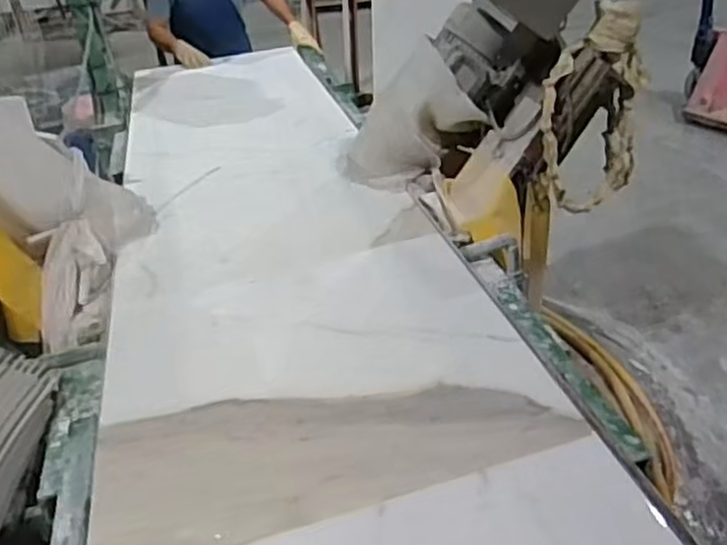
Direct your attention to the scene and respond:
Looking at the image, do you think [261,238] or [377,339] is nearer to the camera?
[377,339]

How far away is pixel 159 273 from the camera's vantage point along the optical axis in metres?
1.385

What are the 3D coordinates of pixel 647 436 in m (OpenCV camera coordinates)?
(0.760, 0.438, 1.859)

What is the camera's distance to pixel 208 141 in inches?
79.26

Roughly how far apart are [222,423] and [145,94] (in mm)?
1797

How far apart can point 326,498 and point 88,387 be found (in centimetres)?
58.0

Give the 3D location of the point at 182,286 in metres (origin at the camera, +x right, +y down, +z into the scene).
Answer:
(-0.315, 0.026, 1.319)

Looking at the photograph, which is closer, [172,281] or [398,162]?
[172,281]

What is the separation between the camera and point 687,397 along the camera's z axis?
1.967 meters

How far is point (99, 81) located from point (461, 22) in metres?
1.393

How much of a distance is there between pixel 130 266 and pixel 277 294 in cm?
35.9

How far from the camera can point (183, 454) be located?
94.4 cm

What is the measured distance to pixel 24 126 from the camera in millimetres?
1508

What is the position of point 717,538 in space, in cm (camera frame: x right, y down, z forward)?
(82.8, 62.3, 161.0)

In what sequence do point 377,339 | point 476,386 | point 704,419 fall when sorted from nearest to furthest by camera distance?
point 476,386, point 377,339, point 704,419

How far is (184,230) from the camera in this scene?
156.1cm

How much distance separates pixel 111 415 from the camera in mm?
1049

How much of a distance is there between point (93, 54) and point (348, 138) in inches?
41.09

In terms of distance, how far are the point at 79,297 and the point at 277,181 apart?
1.708 ft

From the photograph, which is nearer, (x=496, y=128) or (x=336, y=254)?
(x=336, y=254)

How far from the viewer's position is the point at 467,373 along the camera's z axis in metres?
1.008

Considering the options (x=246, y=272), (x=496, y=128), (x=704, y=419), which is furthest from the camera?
(x=704, y=419)

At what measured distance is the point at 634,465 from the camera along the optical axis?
0.820 metres
